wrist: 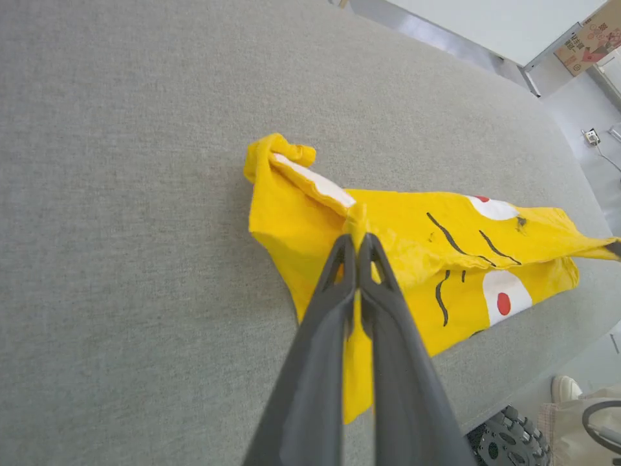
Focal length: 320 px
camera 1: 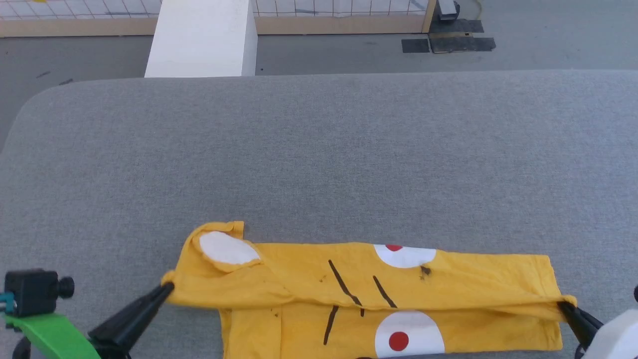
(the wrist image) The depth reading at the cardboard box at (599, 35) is 1955 mm.
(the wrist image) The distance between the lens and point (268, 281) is 219 mm.
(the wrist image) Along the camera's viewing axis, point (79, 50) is 218 mm out.
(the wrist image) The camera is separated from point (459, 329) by 261 mm.
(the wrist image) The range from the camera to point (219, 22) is 276 mm.
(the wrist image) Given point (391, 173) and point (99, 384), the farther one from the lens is point (391, 173).
